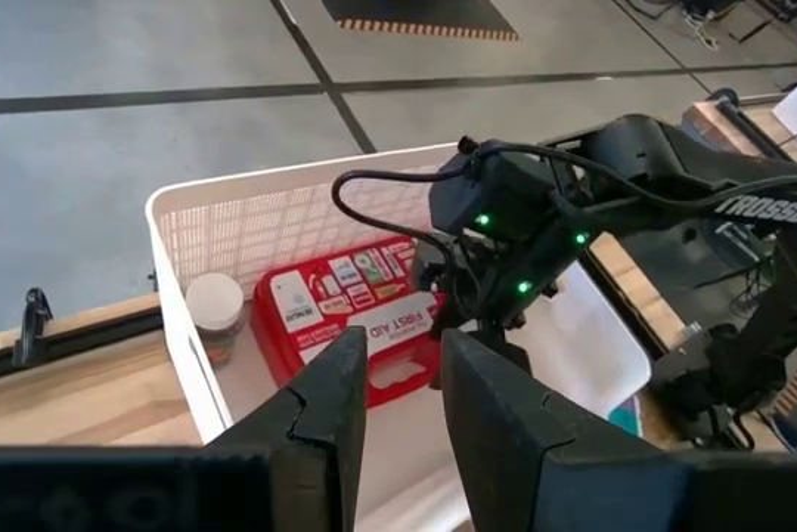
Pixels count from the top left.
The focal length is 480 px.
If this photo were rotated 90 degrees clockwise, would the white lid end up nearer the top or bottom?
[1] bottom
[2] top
2
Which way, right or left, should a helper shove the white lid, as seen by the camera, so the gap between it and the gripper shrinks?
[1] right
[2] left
1
